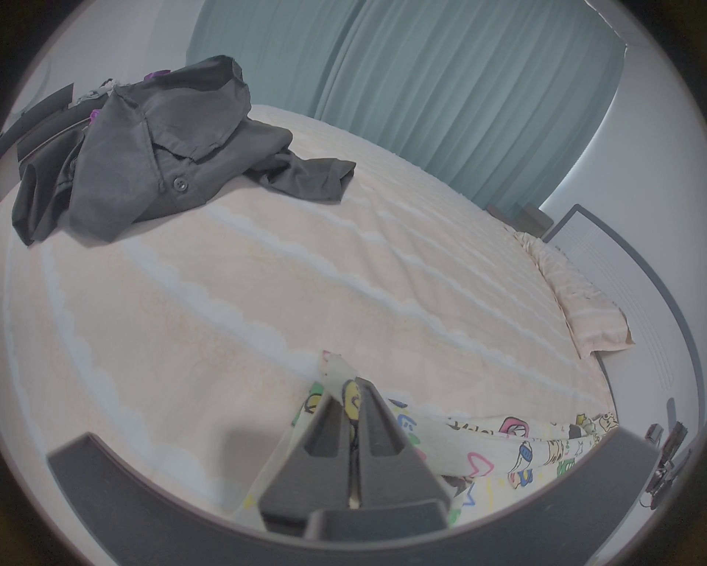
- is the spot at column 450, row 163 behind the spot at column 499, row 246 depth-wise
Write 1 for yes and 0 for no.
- 1
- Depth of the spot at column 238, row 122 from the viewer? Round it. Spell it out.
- Six inches.
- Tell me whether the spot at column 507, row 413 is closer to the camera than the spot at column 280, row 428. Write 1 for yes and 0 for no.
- 0
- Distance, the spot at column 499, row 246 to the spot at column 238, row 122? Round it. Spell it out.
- Twenty-six inches.
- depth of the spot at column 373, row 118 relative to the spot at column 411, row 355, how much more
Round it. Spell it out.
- Thirty-four inches.
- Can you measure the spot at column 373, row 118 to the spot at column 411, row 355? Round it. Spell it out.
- Fifty-six inches.
